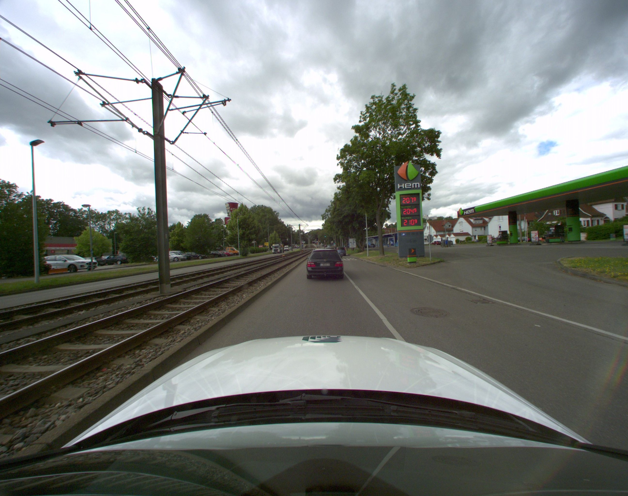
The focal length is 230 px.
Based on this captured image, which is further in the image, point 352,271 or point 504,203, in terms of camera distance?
point 504,203

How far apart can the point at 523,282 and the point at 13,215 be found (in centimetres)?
3057

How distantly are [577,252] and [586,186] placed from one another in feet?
28.7

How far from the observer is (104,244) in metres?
39.7

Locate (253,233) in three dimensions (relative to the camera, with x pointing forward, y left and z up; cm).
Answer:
(5263, 1460, 284)

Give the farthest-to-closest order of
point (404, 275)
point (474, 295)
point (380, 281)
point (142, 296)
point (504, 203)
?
point (504, 203), point (404, 275), point (380, 281), point (142, 296), point (474, 295)

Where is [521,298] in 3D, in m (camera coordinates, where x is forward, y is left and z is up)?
(6.32, -5.47, -1.38)

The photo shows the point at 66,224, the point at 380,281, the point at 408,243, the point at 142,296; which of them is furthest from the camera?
the point at 66,224

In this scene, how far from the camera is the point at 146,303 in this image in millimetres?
6693

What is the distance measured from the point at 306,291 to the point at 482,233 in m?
90.4

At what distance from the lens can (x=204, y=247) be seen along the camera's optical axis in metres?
46.1

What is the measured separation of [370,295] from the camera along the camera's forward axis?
7465 mm

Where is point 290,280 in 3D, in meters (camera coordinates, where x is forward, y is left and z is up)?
(11.02, 1.32, -1.57)

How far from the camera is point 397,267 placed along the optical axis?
15682mm

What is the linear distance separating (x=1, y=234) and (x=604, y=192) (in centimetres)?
4802

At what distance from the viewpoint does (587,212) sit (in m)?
48.5

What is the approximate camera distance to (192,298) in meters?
7.52

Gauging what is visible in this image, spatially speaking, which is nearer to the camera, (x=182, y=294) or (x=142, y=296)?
(x=182, y=294)

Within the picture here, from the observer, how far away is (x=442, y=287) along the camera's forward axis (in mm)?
8457

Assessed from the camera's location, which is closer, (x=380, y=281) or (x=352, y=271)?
(x=380, y=281)

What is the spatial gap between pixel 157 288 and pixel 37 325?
419 cm

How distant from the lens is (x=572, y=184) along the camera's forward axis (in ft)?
64.5

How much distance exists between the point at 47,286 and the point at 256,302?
15202 mm
